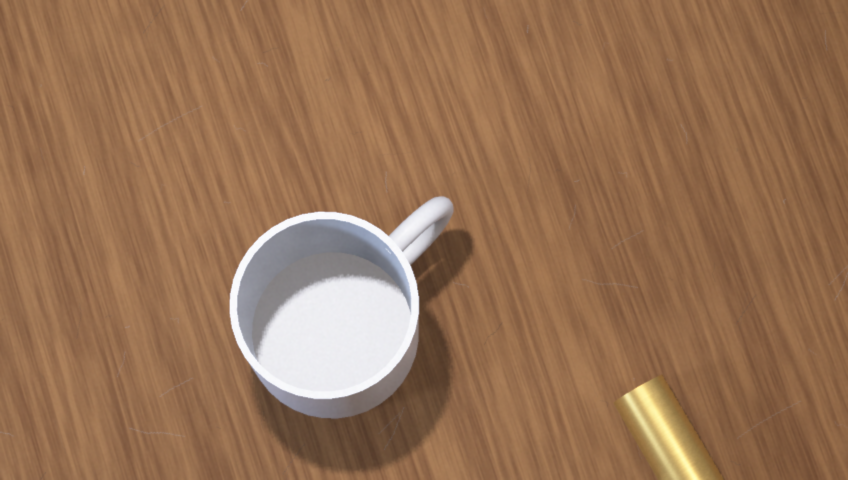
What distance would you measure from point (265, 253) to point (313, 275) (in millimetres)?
64

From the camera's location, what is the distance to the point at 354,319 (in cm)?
96.5

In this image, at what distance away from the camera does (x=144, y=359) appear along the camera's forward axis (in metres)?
0.965

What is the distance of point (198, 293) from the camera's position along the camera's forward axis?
97.1 cm

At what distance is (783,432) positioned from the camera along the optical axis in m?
0.959

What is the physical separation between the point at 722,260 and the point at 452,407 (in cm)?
15.0

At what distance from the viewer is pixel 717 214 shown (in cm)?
97.9

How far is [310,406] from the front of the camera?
915 millimetres

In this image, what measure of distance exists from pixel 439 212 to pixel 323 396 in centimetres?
10.1

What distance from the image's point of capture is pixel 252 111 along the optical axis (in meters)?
0.988

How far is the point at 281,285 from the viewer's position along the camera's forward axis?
96.8 centimetres

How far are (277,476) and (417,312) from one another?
127mm

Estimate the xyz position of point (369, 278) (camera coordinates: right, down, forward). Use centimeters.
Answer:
(-2.6, 1.9, 96.9)

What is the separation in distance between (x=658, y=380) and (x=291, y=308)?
0.179 m

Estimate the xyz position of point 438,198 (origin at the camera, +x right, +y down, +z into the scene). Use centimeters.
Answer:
(0.7, -1.9, 91.4)

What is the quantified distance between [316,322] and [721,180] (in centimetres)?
21.0

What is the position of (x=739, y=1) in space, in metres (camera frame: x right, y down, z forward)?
(0.157, -0.119, 1.000)

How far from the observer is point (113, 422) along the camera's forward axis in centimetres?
96.0
